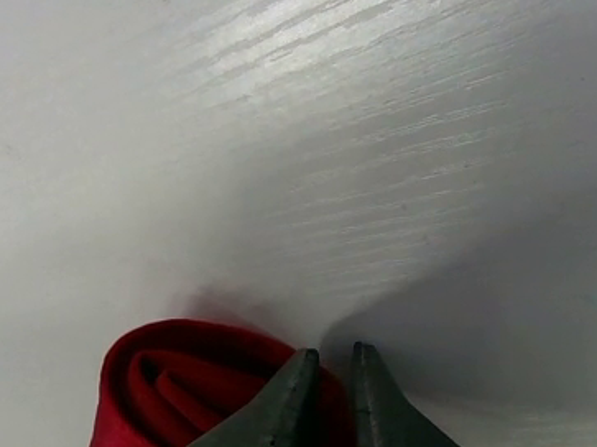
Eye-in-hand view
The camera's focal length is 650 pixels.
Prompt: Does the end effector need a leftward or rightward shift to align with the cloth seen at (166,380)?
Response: Left, judging by the image.

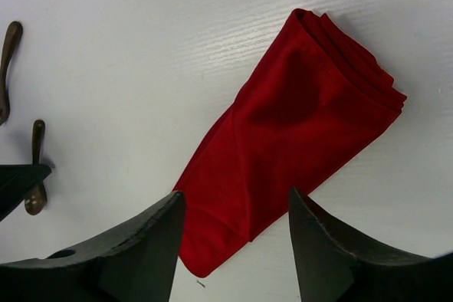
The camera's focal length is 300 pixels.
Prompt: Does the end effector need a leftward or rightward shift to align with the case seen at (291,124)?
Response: Right, judging by the image.

